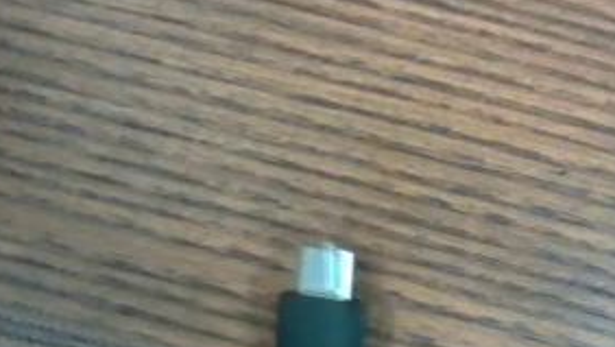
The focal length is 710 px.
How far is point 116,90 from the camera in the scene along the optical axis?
0.325ft

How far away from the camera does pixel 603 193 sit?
99 millimetres

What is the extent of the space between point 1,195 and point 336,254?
0.047 m

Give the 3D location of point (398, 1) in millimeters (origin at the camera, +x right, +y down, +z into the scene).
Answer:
(13, -24, 100)

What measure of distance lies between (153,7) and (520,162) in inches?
2.17

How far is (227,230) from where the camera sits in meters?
0.098

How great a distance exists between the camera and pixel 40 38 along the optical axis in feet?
0.326

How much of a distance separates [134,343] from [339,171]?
0.122 feet

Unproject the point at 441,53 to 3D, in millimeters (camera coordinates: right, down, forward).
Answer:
(19, -16, 100)

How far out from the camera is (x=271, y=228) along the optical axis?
98 mm

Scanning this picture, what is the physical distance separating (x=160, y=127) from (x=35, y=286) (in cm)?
2.8

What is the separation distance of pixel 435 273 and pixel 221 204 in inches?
1.23

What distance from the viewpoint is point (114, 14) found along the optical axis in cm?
10.0

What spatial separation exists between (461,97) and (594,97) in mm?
19

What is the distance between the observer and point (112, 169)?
0.098m

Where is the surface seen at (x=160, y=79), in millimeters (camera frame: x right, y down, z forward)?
(-20, -13, 99)

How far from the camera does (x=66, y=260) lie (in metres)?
0.098

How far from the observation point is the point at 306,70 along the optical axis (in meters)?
0.099
